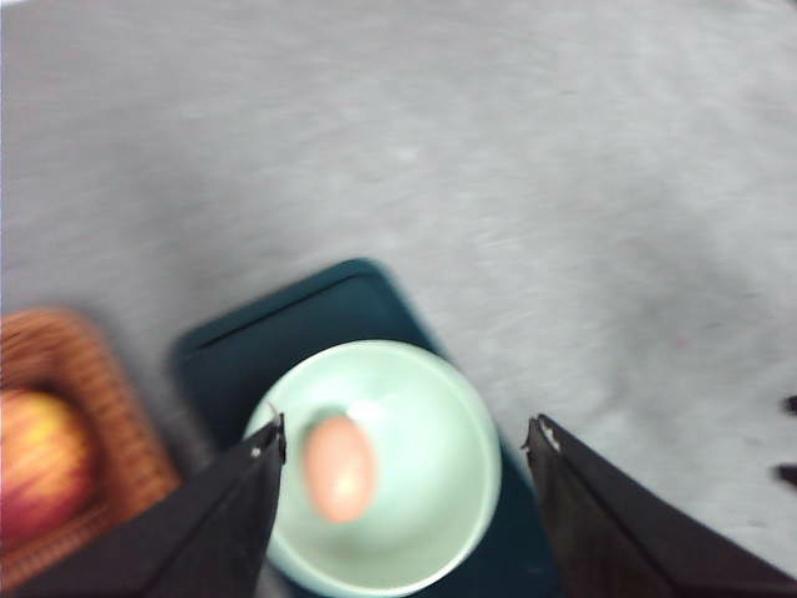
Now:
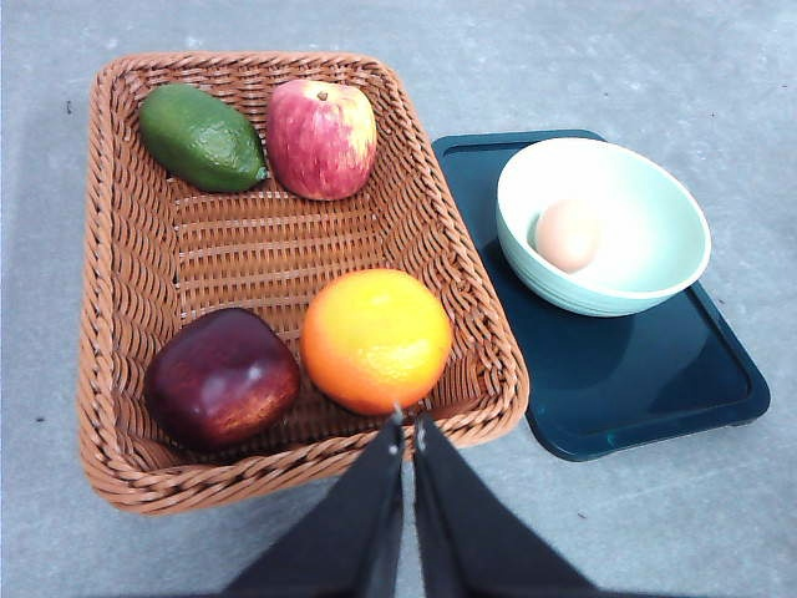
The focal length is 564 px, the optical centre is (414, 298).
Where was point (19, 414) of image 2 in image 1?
out of view
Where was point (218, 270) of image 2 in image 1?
out of view
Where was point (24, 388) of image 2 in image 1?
out of view
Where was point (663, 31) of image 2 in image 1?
[431, 49]
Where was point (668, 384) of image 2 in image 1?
out of view
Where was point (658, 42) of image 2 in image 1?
[427, 70]
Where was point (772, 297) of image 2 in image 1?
[580, 418]
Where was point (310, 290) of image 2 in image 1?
out of view
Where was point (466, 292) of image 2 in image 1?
out of view
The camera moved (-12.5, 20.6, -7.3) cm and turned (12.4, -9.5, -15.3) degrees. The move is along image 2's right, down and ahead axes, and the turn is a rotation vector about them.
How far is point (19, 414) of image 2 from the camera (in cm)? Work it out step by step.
Same point in image 1: out of view, so can't triangulate
Estimated depth: about 28.7 cm
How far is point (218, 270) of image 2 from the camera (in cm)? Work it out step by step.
Same point in image 1: out of view, so can't triangulate
Estimated depth: about 34.5 cm
